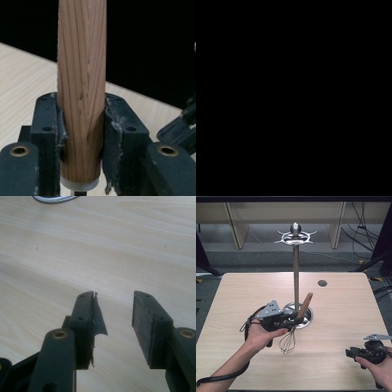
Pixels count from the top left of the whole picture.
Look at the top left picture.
The wooden handle at (79, 68) sits 3.6 inches from the camera.
The point at (15, 35) is at a depth of 46.5 inches.
Along the camera's viewing axis, the point at (76, 66) is 3.6 inches out.
The estimated depth of the point at (101, 105) from the camera is 3.9 inches.
A string stretched from the wooden handle at (79, 68) to the point at (166, 147) would measure 1.6 inches.
